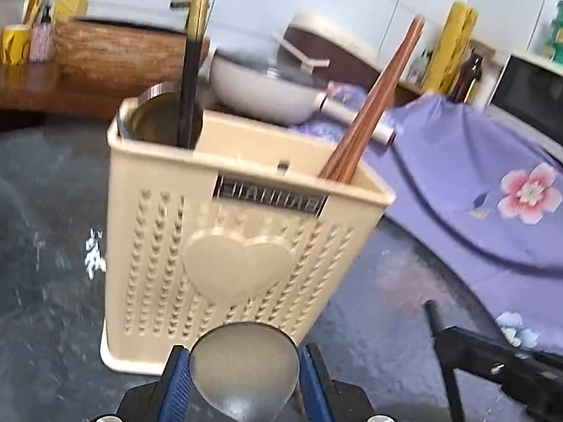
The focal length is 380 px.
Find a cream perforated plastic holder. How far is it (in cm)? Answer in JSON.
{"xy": [242, 251], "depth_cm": 18.5}
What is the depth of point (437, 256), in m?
0.533
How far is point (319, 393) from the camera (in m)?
0.095
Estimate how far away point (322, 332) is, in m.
0.325
